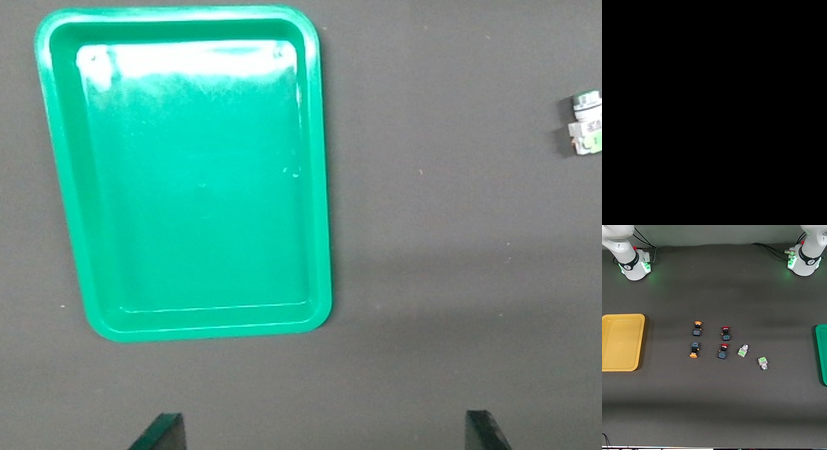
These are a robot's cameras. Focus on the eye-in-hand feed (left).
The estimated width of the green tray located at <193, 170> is 0.267 meters.
